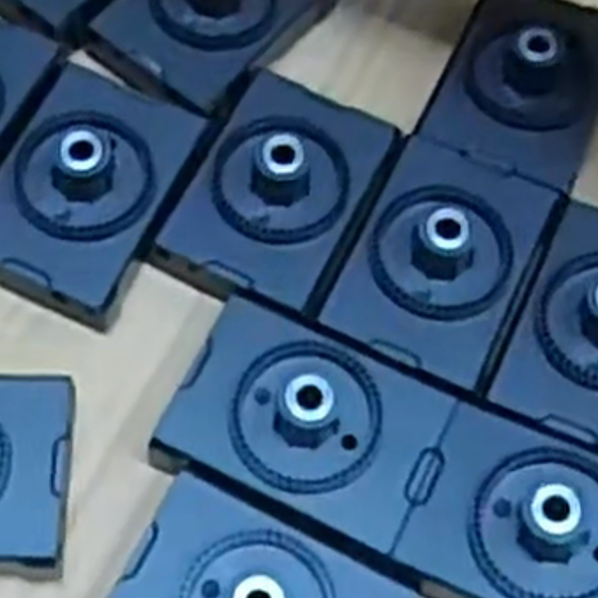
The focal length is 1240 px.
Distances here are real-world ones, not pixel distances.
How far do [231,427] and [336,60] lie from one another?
4.46 inches

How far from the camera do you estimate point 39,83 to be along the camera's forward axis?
310 millimetres

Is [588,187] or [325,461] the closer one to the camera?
[325,461]

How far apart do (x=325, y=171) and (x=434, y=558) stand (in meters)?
0.10

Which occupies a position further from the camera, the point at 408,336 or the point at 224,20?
the point at 224,20

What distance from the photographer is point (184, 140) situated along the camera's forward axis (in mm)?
307

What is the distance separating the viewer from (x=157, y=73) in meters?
0.32

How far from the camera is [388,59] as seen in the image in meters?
0.34

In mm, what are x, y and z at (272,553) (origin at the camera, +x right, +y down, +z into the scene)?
(-6, 54, 269)

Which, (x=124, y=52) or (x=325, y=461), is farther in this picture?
(x=124, y=52)

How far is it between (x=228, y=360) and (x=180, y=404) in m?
0.01

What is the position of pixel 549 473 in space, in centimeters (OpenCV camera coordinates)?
(5.4, 3.8, 27.4)

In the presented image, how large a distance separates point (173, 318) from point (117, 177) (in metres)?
0.04

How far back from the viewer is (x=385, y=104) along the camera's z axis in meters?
0.33

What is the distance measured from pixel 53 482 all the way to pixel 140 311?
0.168 ft

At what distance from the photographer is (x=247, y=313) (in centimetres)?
29.0

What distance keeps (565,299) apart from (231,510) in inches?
3.59

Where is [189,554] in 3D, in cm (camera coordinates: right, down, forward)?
(-2.3, 5.4, 26.7)

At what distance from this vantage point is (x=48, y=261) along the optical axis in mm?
291

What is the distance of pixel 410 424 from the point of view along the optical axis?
0.28 meters

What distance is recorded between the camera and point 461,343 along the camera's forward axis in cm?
28.9
